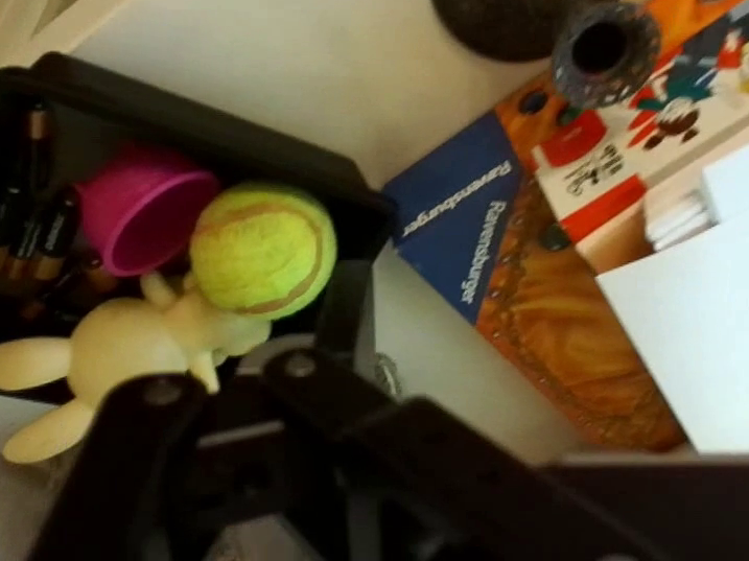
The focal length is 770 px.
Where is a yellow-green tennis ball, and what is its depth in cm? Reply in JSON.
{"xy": [262, 250], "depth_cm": 31.8}
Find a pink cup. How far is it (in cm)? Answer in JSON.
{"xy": [147, 210], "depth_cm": 33.4}
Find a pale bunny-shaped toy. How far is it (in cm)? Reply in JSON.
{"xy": [126, 347], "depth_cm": 35.8}
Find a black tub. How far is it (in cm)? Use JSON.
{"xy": [215, 132], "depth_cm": 31.2}
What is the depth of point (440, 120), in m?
0.381
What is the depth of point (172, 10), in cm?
31.9
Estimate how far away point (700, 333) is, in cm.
32.3
